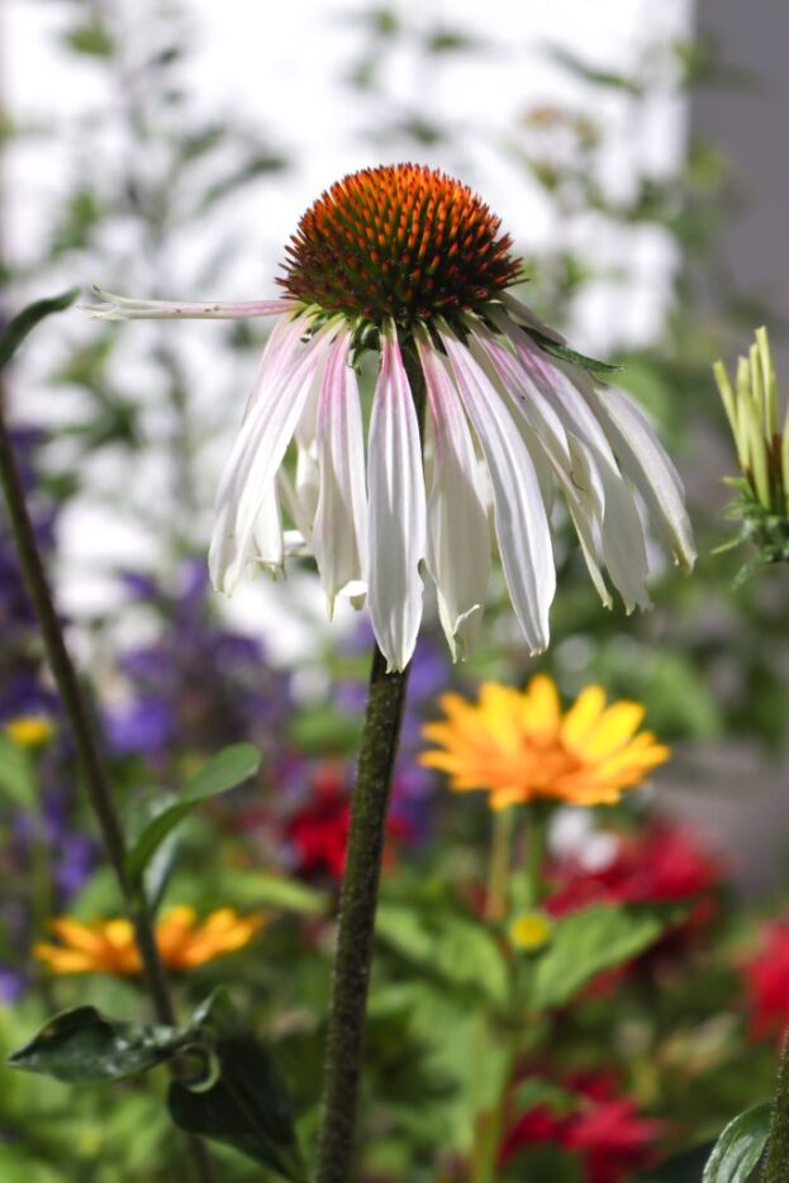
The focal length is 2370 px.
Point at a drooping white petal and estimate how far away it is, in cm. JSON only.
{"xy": [395, 509], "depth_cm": 32.5}
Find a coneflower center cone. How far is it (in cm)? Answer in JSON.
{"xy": [399, 248], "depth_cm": 36.5}
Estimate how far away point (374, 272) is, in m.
0.359
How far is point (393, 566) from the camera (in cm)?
32.4
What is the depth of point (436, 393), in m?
0.342
